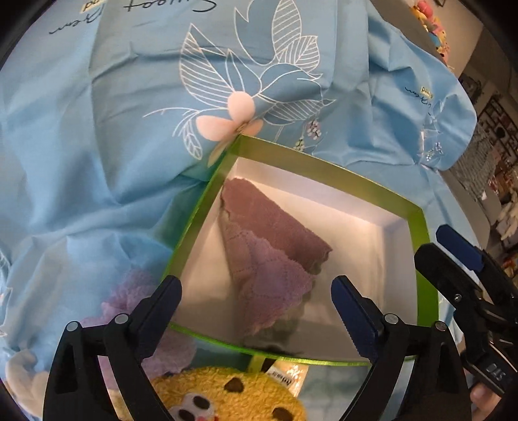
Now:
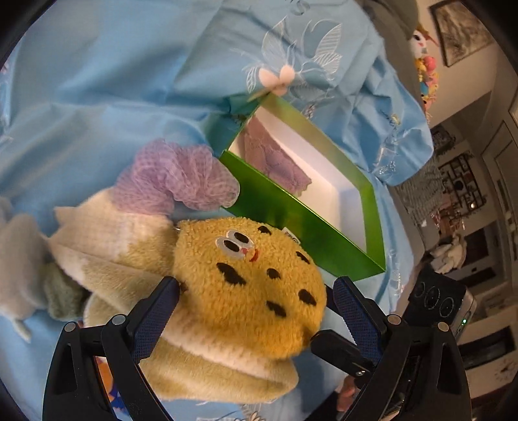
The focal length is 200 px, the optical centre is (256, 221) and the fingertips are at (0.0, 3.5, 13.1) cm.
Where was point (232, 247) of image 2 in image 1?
[187, 418]
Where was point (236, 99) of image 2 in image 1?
[192, 171]
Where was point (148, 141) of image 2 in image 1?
[112, 267]
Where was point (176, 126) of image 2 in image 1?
[131, 242]
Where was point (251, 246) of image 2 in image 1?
[211, 413]
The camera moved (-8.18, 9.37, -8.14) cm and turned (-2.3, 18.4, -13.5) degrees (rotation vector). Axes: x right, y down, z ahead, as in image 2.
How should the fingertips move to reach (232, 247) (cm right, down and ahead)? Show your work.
Match in image 1: (187, 418)
Lens distortion: too large to triangulate
Depth ~ 14.1 cm
Right of the camera = (x - centre x) * depth / focal length = (232 - 256) * 14.1 / 200 = -1.7 cm
Down from the camera = (y - centre y) * depth / focal length = (247 - 221) * 14.1 / 200 = 1.8 cm
From the fingertips = (right, down, depth) - fingertips = (-1.7, 1.8, 14.1) - (0.0, 3.5, 13.1) = (-1.7, -1.7, 1.0) cm
Between the fingers? maybe
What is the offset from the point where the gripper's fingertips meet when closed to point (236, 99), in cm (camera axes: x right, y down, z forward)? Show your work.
Match in image 1: (192, 171)
Lens distortion: large, but it mostly cancels out here
Corrected for the turn = (192, 171) rotated by (2.3, -18.4, 13.5) degrees = (127, 129)
Disparity in x = 127 - 236 = -109 px
Pixels from centre = 127 - 256 = -129 px
Depth = (focal length * move right - pixels from centre * move ahead) / disparity = (200 * (-8.18) - (-129) * (-8.14)) / (-109) = (-1636 - 1050.06) / (-109) = -2686.06 / (-109) = 24.6 cm
Right of the camera ~ -2.9 cm
Down from the camera ~ -17.4 cm
From the fingertips = (right, down, depth) - fingertips = (-2.9, -17.4, 24.6) - (0.0, 3.5, 13.1) = (-2.9, -20.9, 11.5) cm
Between the fingers? no
